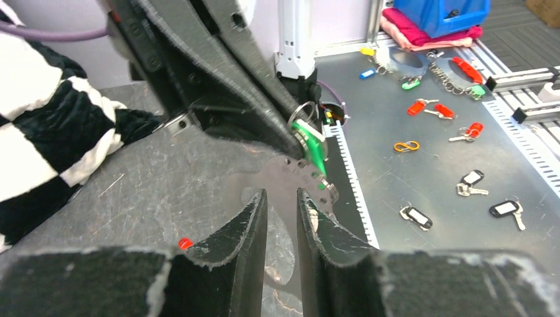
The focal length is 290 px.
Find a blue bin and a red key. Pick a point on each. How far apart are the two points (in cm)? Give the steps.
Blue bin: pixel (428, 12), depth: about 76.2 cm
Red key: pixel (442, 109), depth: about 65.3 cm
Gap in the image plane: about 28.1 cm
Depth gap = 76.2 - 65.3 = 10.9 cm
Straight-line distance = sqrt(gap in the image plane^2 + depth gap^2) = sqrt(28.1^2 + 10.9^2) = 30.1 cm
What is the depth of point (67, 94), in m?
0.583
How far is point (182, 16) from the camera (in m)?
0.142
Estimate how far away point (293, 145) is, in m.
0.152
